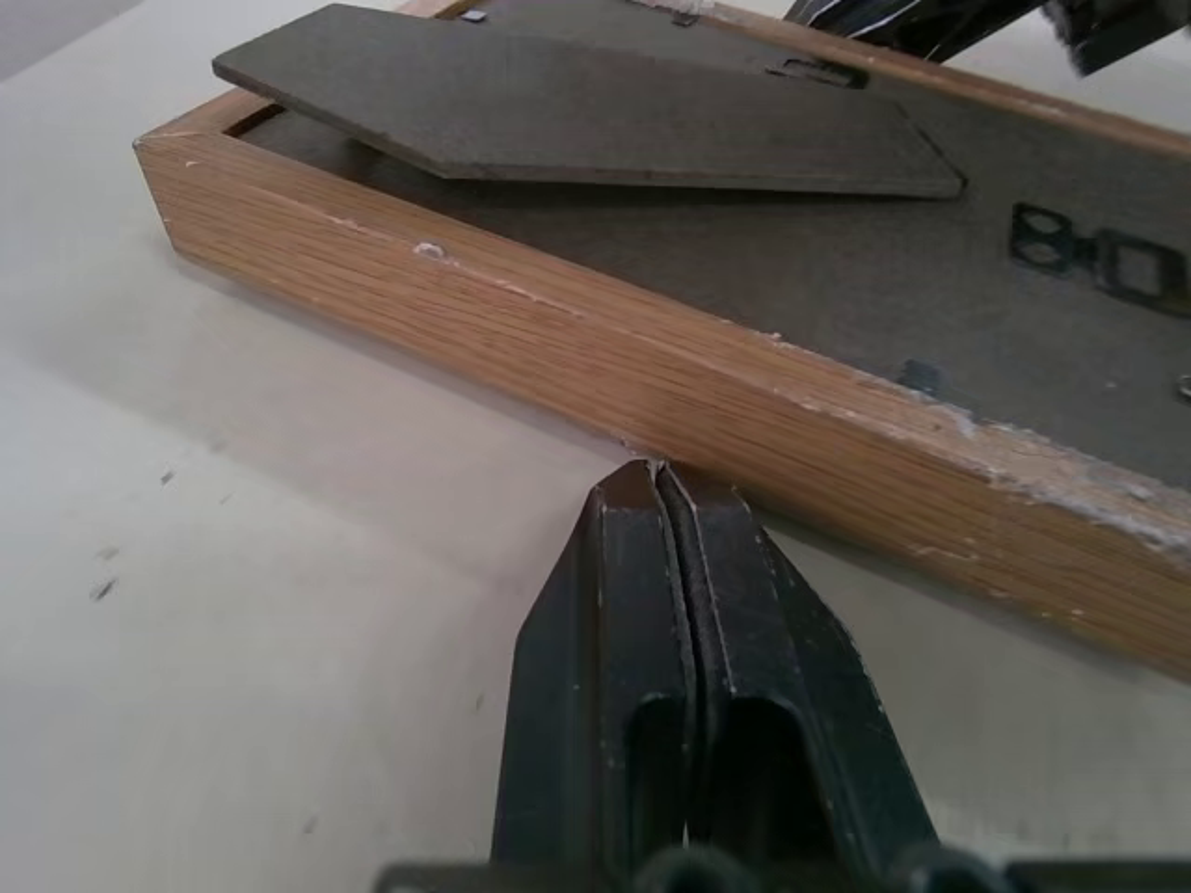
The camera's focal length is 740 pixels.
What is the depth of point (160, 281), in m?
0.124
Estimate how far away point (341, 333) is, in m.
0.118
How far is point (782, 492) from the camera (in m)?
0.093
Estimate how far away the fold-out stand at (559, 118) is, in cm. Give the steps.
Real size ≈ 11.7 cm
Endpoints: (215, 58), (961, 189)
Size in pixels = √((961 - 215)² + (189 - 58)²) = 757 px
Depth = focal length · real size / size in pixels = 740 · 11.7 / 757 = 11.4 cm
